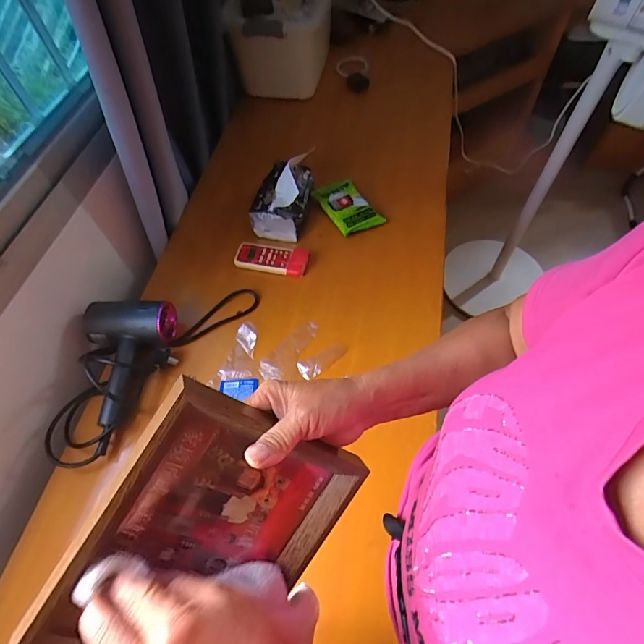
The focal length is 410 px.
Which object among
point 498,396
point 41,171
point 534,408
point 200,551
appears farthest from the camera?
point 41,171

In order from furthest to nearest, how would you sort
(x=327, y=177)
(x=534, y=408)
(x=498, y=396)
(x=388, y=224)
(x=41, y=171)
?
1. (x=327, y=177)
2. (x=388, y=224)
3. (x=41, y=171)
4. (x=498, y=396)
5. (x=534, y=408)

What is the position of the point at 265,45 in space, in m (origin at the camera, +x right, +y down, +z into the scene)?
(-0.127, -0.615, 0.913)

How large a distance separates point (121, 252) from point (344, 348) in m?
0.445

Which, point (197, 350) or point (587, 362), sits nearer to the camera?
point (587, 362)

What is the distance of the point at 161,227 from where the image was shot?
0.785 meters

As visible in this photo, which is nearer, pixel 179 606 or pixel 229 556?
pixel 179 606

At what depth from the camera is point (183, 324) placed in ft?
2.420

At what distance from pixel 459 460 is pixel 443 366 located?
9.4 centimetres

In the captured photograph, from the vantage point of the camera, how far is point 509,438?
25.2 cm

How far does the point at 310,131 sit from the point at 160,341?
831 millimetres

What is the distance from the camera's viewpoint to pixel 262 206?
2.487 ft

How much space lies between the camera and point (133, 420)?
63.9 centimetres

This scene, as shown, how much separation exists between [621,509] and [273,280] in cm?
63.3

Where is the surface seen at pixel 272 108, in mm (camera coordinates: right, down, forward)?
(-128, -551, 1055)

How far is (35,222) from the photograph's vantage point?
59.9 centimetres

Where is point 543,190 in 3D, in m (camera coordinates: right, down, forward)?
(0.611, -0.362, 1.128)

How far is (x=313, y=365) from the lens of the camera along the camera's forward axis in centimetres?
65.6

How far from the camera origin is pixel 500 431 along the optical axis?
261mm

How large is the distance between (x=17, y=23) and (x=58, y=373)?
2.051ft

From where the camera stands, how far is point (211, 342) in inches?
27.57

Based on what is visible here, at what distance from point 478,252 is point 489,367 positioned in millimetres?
1362
